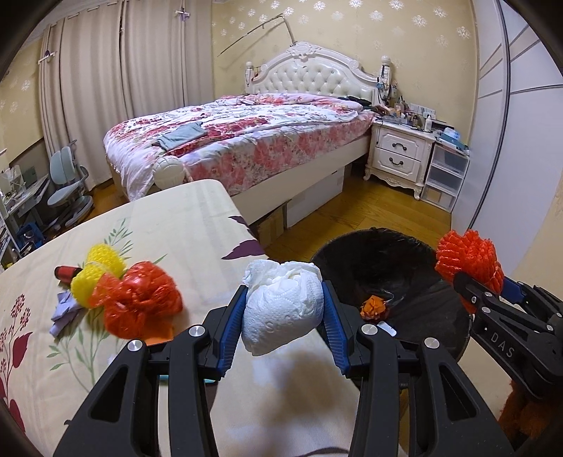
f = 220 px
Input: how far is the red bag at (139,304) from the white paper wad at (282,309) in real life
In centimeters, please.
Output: Looks like 11.3cm.
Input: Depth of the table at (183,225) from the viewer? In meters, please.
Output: Around 0.272m.
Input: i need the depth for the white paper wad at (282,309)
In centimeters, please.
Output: About 9.4cm.
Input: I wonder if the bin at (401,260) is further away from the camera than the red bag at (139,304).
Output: yes
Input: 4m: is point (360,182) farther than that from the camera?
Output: no
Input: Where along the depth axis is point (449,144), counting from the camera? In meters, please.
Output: Somewhere near 1.135m.
